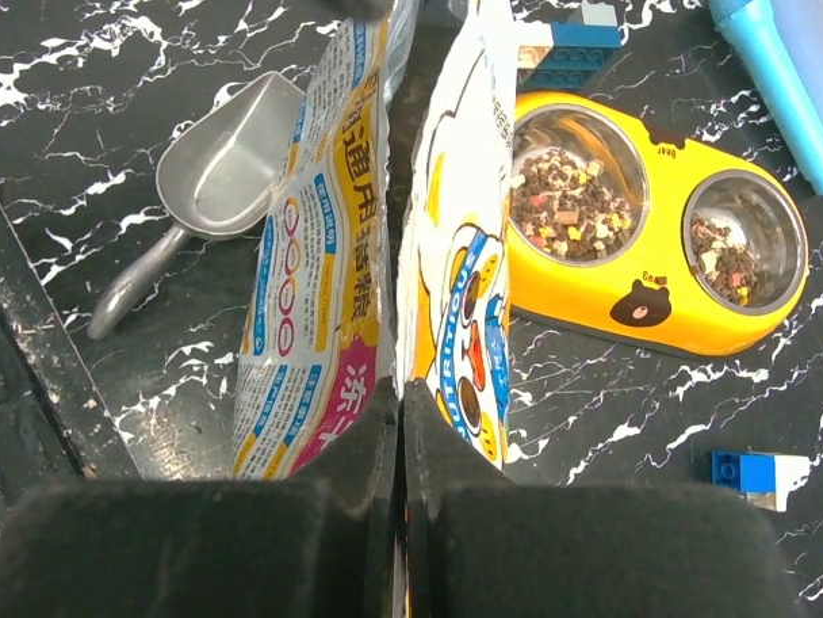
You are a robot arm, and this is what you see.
How far must the end effector move forward until its tips are level with the yellow double bowl at (646, 294) (centimetres)?

The approach-axis offset between the TCP and the yellow double bowl at (646, 294) is 22.0 cm.

Where does the yellow double bowl at (646, 294) sit laterally compared with the fingertips (centimetres)?

The left/right gap between the gripper fingers and the yellow double bowl at (646, 294) measures 19.9 cm right.

